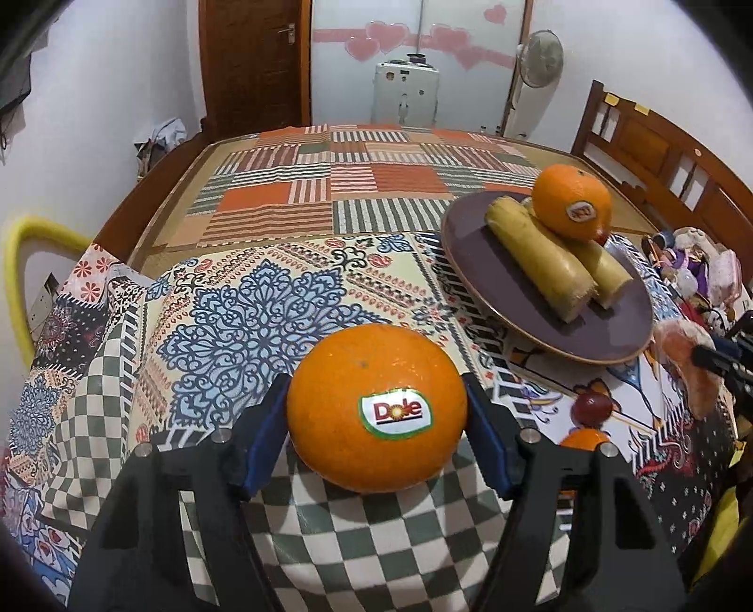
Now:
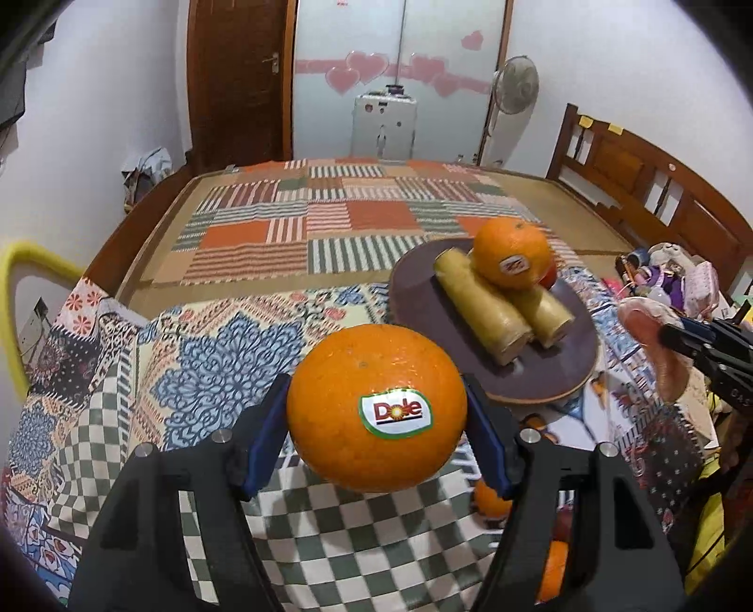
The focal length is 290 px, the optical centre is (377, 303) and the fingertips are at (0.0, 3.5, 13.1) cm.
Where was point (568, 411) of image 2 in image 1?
[627, 378]
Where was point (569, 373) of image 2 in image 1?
[626, 337]
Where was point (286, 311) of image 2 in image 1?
[321, 257]
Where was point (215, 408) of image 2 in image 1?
[236, 369]
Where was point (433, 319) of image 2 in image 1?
[489, 271]
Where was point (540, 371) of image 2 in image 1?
[599, 332]
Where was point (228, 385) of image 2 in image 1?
[251, 341]
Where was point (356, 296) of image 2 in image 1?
[400, 244]
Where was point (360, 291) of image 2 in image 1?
[405, 238]
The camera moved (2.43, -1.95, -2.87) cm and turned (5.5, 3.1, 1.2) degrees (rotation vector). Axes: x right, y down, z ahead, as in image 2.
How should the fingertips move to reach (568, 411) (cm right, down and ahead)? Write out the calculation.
Same point in image 1: (627, 378)
Lens distortion: too large to triangulate
Estimated depth ≈ 17.9 cm
Right of the camera ≈ 15.0 cm
Down from the camera ≈ 8.4 cm
From the fingertips = (right, down, depth) - fingertips = (15.0, 8.4, 17.9) - (0.0, 3.5, 13.1) = (15.0, 4.9, 4.8) cm
Between the fingers? no
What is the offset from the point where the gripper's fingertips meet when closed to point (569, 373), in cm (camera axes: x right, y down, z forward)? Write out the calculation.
Same point in image 1: (626, 337)
Lens distortion: too large to triangulate
Estimated depth ≈ 18.3 cm
Right of the camera ≈ 14.8 cm
Down from the camera ≈ 5.4 cm
From the fingertips = (right, down, depth) - fingertips = (14.8, 5.4, 18.3) - (0.0, 3.5, 13.1) = (14.8, 1.9, 5.2) cm
Between the fingers? no
